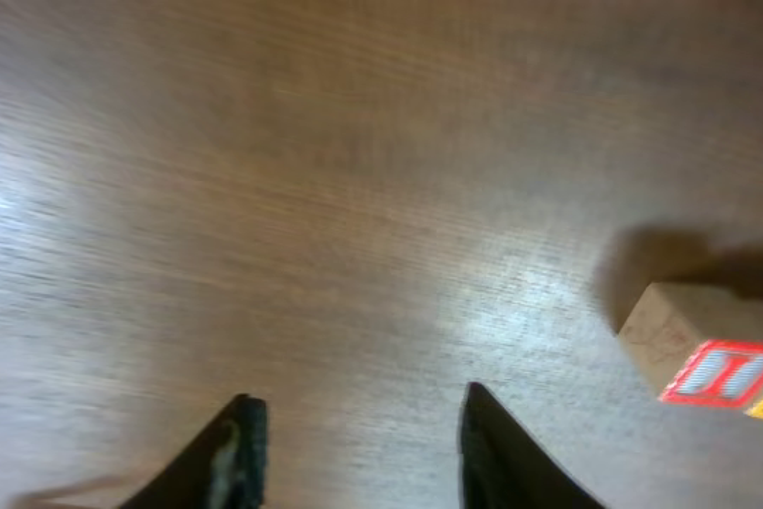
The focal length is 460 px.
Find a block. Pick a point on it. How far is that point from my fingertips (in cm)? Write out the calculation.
Where the fingertips would meet: at (341, 418), depth ≈ 9.5 cm
Block: at (708, 341), depth ≈ 14.1 cm
Ahead = object depth − fingertip depth = 14.1 − 9.5 = 4.6 cm
Right of the fingertips ≈ 11.4 cm
Down from the fingertips ≈ -0.7 cm
Total distance = √(ahead² + right² + down²) = √(4.6² + 11.4² + (-0.7)²) = 12.3 cm
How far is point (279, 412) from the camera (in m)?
0.208
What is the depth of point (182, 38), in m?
0.123
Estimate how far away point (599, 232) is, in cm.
15.5
